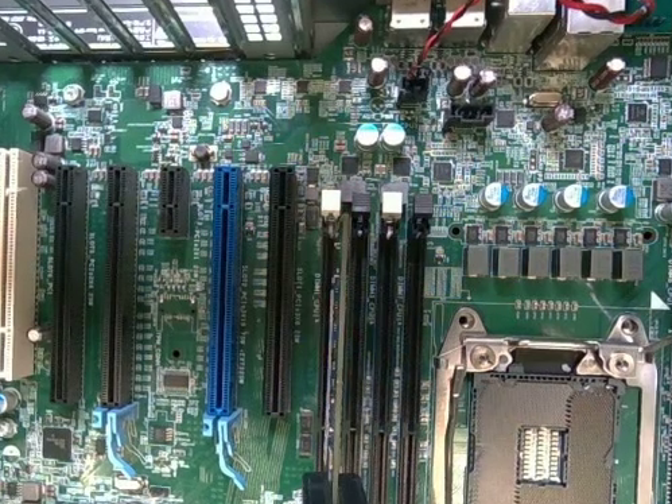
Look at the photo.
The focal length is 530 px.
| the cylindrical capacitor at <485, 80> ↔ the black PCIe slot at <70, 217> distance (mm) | 156 |
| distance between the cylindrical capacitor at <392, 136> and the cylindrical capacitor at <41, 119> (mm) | 133 |
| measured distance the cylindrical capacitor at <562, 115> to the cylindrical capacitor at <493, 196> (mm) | 35 |
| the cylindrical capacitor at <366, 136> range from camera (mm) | 188 |
